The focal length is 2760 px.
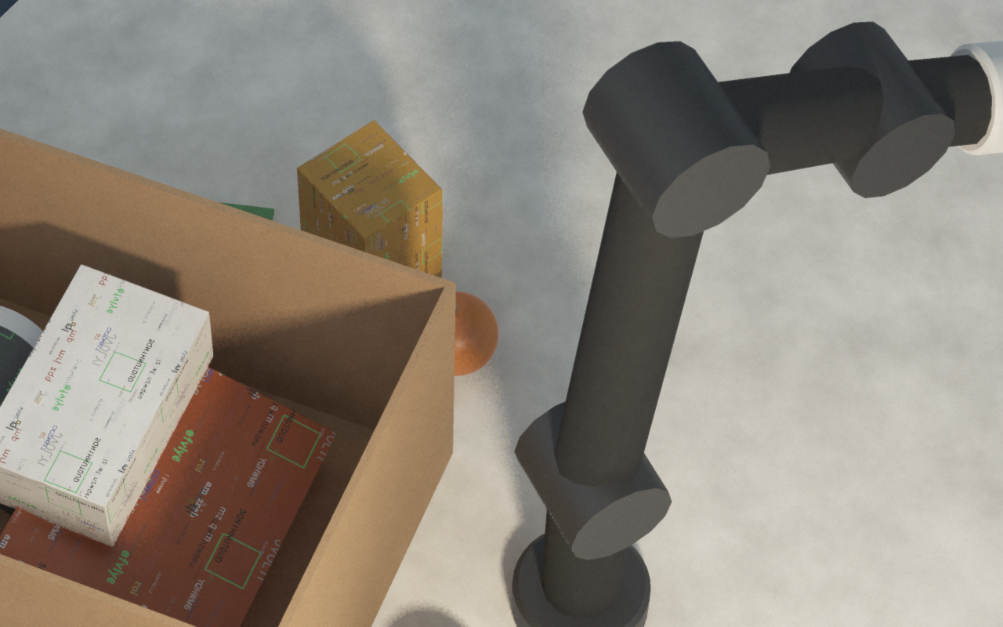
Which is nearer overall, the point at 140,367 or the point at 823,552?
the point at 140,367

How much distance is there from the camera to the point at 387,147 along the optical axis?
6.545 feet

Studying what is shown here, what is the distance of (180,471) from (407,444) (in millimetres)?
169

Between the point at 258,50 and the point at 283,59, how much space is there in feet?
0.072

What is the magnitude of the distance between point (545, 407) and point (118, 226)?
1.129ft

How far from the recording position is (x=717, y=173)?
148.0 cm

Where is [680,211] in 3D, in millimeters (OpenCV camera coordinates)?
(97, -55, 1493)

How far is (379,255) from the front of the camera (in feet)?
6.498

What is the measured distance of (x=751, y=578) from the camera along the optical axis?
1955 mm

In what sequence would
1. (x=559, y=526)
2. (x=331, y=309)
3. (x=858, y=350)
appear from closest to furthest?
1. (x=559, y=526)
2. (x=331, y=309)
3. (x=858, y=350)

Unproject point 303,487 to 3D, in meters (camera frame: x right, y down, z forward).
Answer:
(-0.138, 0.121, 1.922)

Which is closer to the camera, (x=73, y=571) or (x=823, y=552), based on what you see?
(x=73, y=571)

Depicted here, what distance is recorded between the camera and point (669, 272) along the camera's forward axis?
1566mm

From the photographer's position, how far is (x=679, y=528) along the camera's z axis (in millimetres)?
1976

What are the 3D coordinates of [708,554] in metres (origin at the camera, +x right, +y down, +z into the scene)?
(0.148, 0.172, 1.964)

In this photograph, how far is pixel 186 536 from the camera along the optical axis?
1879mm

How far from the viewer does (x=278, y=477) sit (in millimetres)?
1919

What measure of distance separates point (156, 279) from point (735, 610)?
0.471 m

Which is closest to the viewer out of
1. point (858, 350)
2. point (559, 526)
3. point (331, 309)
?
point (559, 526)

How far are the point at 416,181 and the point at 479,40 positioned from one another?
0.274 m

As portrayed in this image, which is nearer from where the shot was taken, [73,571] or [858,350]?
[73,571]

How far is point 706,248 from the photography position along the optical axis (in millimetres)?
2112

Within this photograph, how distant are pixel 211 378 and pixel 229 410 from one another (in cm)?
2.7
